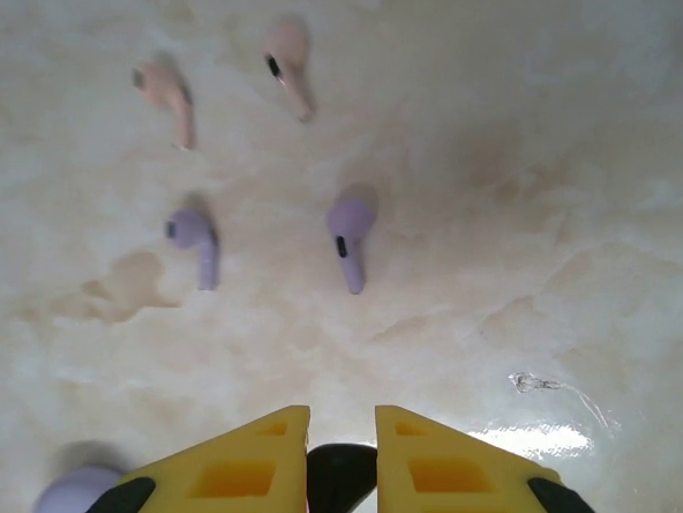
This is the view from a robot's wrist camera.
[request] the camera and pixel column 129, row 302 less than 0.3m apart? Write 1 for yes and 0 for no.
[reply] 1
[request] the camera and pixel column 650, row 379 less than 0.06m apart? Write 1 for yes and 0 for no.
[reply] 0
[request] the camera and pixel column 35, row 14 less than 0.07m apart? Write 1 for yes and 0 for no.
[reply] 0
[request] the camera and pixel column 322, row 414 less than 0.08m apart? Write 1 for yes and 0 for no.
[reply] 0
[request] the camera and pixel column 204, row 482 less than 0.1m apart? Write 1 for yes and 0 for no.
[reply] 1
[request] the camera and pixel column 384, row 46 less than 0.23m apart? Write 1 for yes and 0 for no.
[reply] 1
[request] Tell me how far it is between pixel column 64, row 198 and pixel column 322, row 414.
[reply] 0.140m
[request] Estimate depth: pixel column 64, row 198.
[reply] 0.190m
